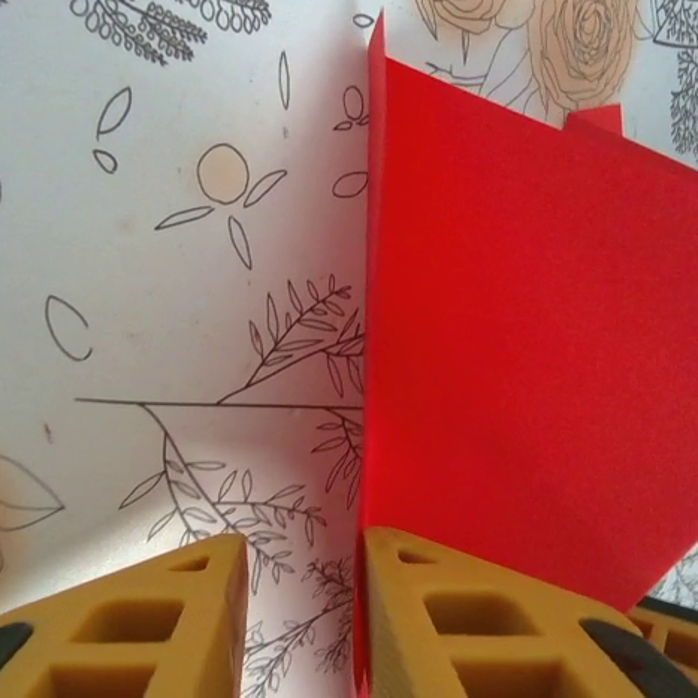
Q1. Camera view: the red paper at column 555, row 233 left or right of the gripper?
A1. In this image, the red paper at column 555, row 233 sits on the gripper's right.

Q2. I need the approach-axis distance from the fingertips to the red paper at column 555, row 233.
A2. The fingertips would come level with the red paper at column 555, row 233 after a forward move of 2.2 in.

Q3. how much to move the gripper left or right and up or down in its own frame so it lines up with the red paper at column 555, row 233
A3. To center the red paper at column 555, row 233 on the tool axis, the gripper moves 2.2 in right and 1.5 in up.

